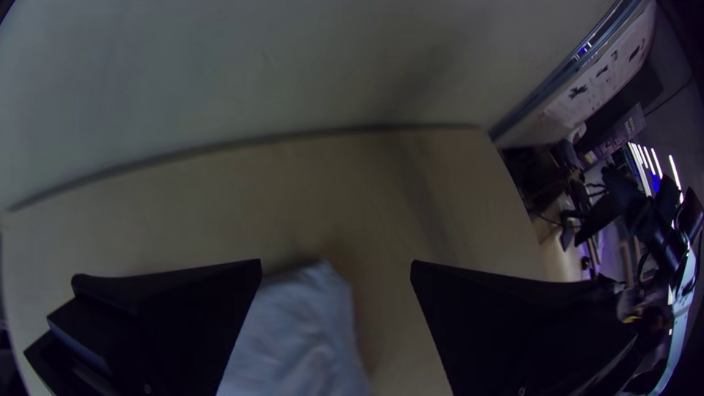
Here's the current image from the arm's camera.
- Could you estimate how far pixel (257, 133) is from the camera in millimetres? No need to be exact.
- 374 mm
- Is pixel (226, 122) nearer to the point the photo was taken from than pixel (187, 116)?
- No
- Could you estimate how far pixel (408, 353) is from the camera in millimetres? No need to be exact.
- 318 mm
- For this image, determine the depth of pixel (206, 240). Use millimetres. No need to be exact.
- 295 mm
- what is distance between pixel (187, 116) and pixel (206, 240)
Use millimetres. No need to be exact.
- 167 mm
- Is pixel (438, 274) farther from the camera than pixel (405, 371), or is it the other way around?
- Pixel (405, 371)
- How long would a straight line from pixel (226, 122) to pixel (257, 133) be in millimetres? No need to be exact.
- 58 mm
- How far is pixel (438, 274) from pixel (405, 371) in millimetres? No need to be exact.
- 325 mm
